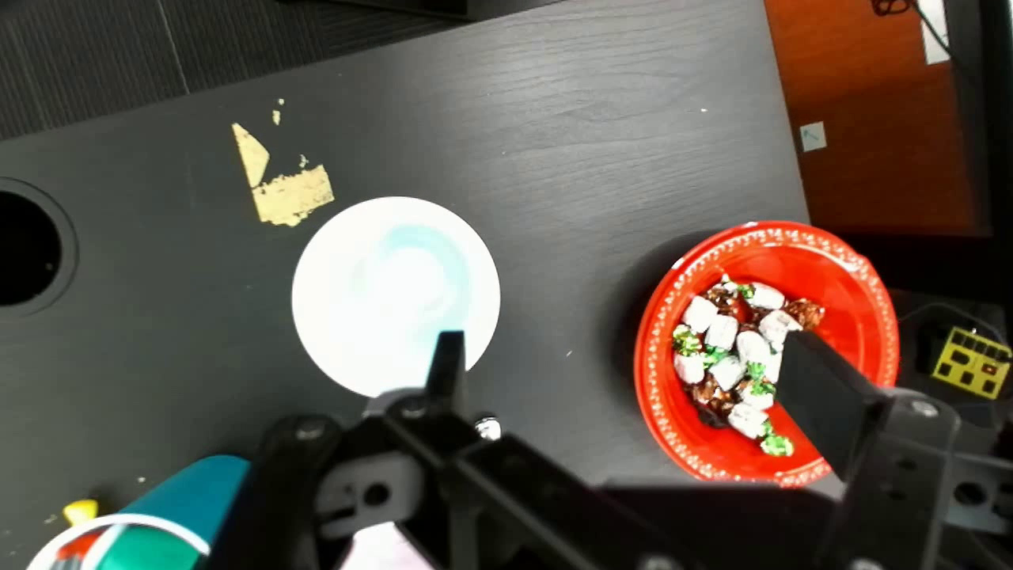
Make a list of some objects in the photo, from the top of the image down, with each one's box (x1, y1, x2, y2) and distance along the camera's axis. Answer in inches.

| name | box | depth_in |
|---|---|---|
| white plate | [292, 197, 500, 397] | 10.8 |
| red bowl | [634, 222, 899, 487] | 15.0 |
| white candy piece | [746, 283, 785, 310] | 15.6 |
| white candy piece | [681, 296, 718, 334] | 15.5 |
| white candy piece | [704, 314, 738, 351] | 15.6 |
| yellow circuit board | [932, 327, 1011, 400] | 50.6 |
| white candy piece | [735, 331, 771, 365] | 15.4 |
| white candy piece | [673, 354, 704, 384] | 15.5 |
| white candy piece | [709, 355, 746, 391] | 15.8 |
| white candy piece | [737, 380, 774, 410] | 15.6 |
| white candy piece | [727, 403, 768, 439] | 15.3 |
| teal cup | [28, 455, 249, 570] | 12.0 |

